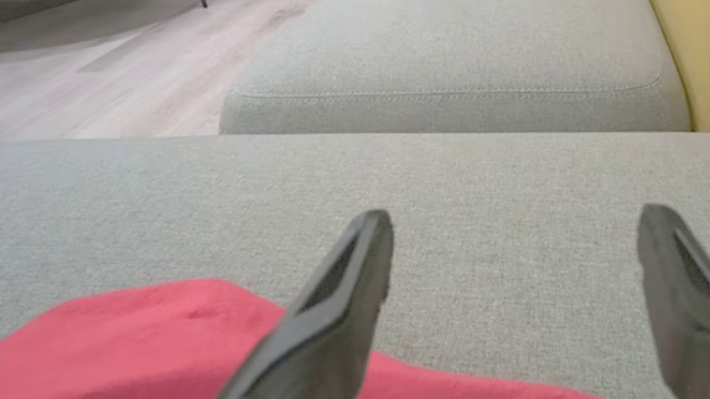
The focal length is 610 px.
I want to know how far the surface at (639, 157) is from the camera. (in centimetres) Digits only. 41.5
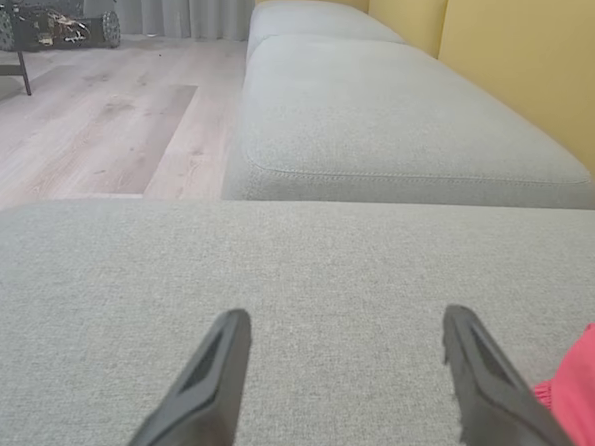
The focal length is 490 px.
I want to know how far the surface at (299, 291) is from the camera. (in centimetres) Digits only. 33.9
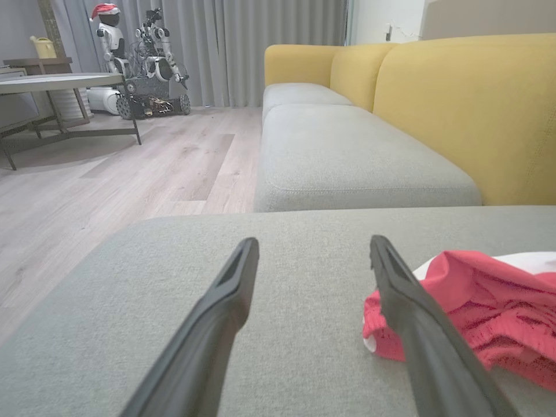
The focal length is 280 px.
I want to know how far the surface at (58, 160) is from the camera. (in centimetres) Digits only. 188.4
